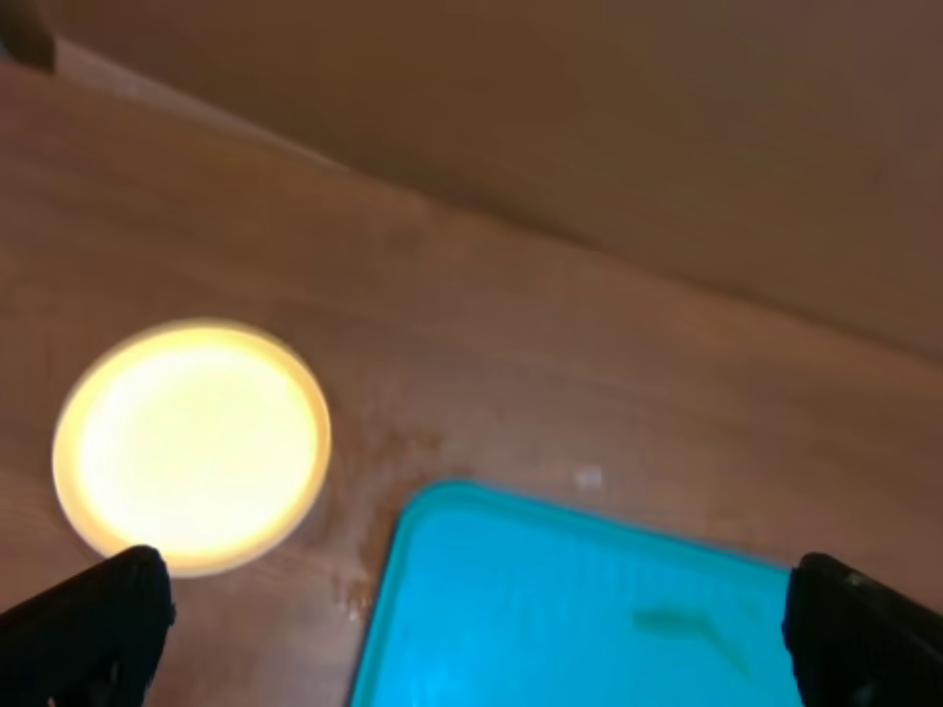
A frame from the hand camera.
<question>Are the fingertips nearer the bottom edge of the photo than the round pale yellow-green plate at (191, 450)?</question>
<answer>Yes.</answer>
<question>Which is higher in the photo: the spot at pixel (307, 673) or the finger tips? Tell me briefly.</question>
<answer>The finger tips are higher in the photo.</answer>
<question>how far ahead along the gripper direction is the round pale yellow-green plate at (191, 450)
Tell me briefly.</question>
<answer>32.1 cm ahead.</answer>
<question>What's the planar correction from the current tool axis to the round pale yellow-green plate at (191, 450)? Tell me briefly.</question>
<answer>It's 21.4 cm to the left and 19.9 cm down.</answer>
